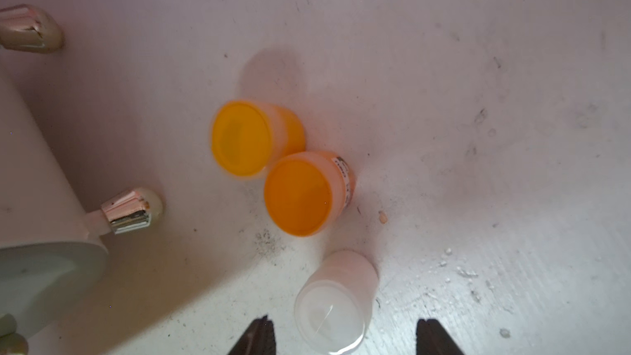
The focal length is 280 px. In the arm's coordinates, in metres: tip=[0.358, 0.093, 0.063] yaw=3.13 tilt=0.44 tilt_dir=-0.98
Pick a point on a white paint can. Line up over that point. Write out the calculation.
White paint can: pixel (332, 307)
Spot straight below the gripper: (368, 294)
Gap right in the image ≈ -0.014 m
Gap up in the image ≈ -0.004 m
Image right, in the arm's axes = (cos(yaw), sin(yaw)) = (cos(3.13), sin(3.13)) = (-1.000, 0.012)
Image up, in the arm's axes = (-sin(yaw), cos(yaw)) = (-0.012, -1.000)
Move = gap right · image right + gap up · image up = -0.014 · (-1.000, 0.012) + (-0.004) · (-0.012, -1.000) = (0.014, 0.004) m
Target = tip + move = (0.358, 0.093) + (0.014, 0.004) = (0.372, 0.097) m
Length of the move = √(0.014² + 0.004²) = 0.015 m
Lined up before moving (within 0.02 m)? 0.015 < 0.02, so yes
